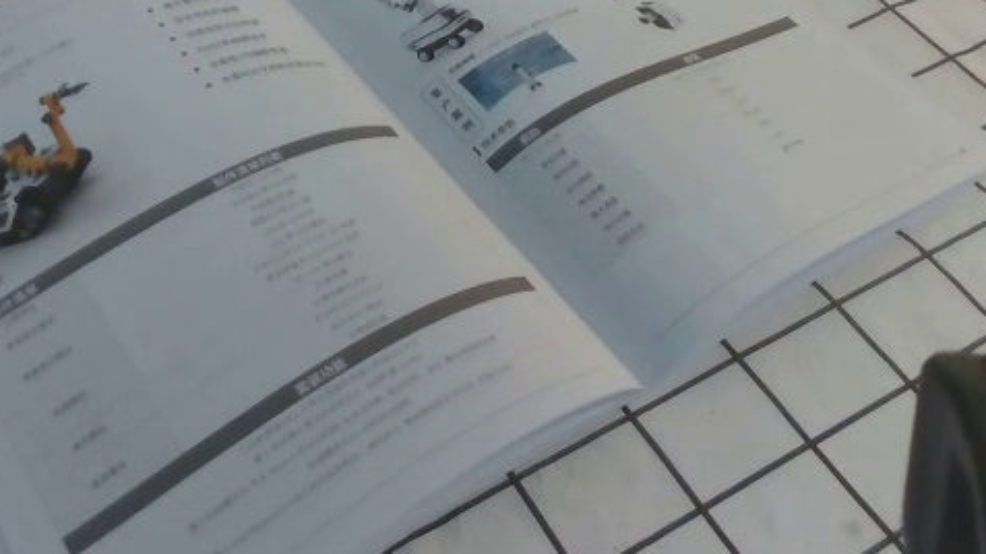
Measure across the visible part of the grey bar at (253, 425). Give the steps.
Physical size ≈ 16.9 cm
Edge pixels: (64, 536), (510, 277)
Apparent size = √((510 - 64)² + (536 - 277)²) = 516 px
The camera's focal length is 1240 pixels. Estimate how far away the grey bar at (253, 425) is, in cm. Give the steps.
Distance from the camera = focal length · physical size / apparent size = 1240 · 16.9 / 516 = 40.6 cm
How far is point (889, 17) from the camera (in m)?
0.607
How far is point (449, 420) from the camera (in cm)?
40.4
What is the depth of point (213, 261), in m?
0.448
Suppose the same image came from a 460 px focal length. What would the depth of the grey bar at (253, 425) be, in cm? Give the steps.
Distance from the camera = focal length · physical size / apparent size = 460 · 16.9 / 516 = 15.1 cm
